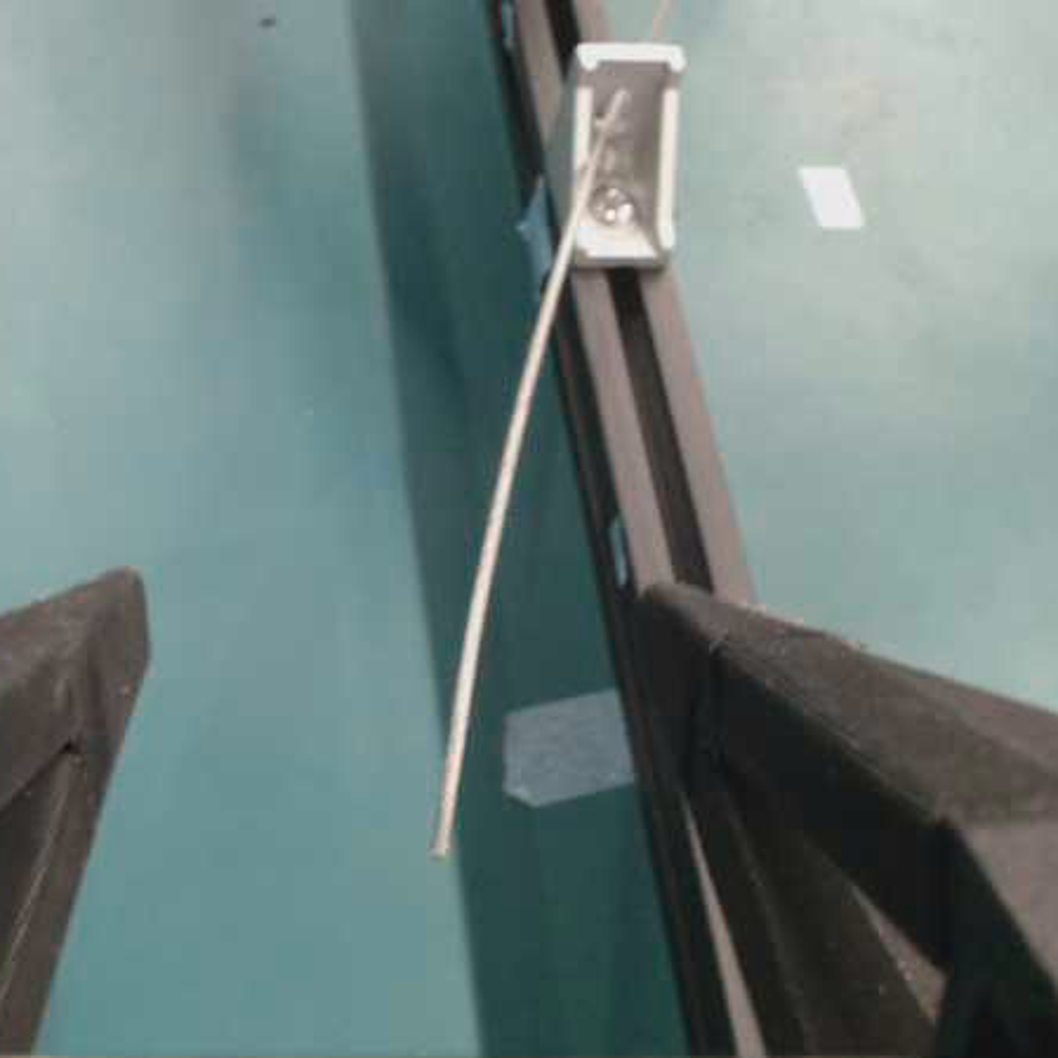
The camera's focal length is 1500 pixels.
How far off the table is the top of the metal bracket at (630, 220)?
It reaches 0.063 meters.
